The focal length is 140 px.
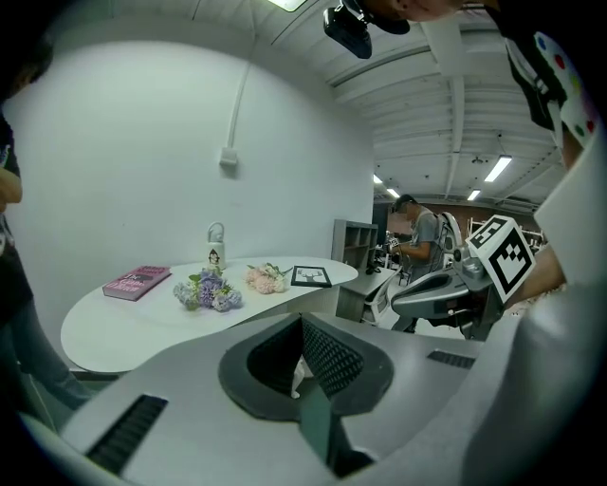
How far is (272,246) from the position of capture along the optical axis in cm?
94.0

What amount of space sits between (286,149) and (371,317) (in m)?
1.627

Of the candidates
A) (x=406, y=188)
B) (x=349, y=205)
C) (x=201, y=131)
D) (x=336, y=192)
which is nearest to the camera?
(x=201, y=131)

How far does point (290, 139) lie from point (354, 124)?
3.794ft

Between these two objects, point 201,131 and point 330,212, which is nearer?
point 201,131

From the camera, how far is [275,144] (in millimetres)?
837

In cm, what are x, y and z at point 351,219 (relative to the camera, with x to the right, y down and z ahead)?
(55.4, -26.9, 155.3)

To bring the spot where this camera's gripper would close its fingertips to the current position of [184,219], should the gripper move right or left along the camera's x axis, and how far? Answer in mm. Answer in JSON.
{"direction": "left", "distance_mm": 588}

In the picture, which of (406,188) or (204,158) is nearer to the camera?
(204,158)

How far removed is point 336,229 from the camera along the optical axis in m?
1.351

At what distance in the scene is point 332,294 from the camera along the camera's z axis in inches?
26.26

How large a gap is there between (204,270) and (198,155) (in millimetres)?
626

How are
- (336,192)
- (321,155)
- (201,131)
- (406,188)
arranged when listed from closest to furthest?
(201,131) → (321,155) → (336,192) → (406,188)

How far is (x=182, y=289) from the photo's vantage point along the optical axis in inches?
11.26

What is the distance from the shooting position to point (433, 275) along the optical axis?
16.7cm

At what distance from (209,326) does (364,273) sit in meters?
1.657

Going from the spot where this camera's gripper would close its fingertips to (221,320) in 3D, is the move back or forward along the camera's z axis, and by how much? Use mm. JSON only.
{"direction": "forward", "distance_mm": 181}

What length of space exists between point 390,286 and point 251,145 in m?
3.370

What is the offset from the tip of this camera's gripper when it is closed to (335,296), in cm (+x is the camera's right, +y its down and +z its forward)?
(15.9, 21.6, 57.8)

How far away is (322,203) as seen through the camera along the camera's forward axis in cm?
120.7

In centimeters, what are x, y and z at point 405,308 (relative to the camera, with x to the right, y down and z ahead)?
(13.2, 8.3, 15.1)

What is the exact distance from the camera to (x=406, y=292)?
0.173m

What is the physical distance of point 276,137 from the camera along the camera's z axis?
0.830m

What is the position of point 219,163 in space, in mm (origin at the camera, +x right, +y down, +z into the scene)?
(-444, -430, 647)

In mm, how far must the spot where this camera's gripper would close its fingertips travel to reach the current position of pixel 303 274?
496

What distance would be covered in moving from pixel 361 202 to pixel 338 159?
2.149ft

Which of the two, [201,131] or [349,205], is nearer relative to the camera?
[201,131]
